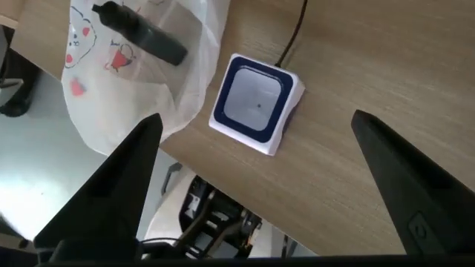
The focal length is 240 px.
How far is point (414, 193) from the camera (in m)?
0.080
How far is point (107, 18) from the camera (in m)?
0.296
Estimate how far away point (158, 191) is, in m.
1.291
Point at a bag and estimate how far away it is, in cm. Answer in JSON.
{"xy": [122, 85], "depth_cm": 41.5}
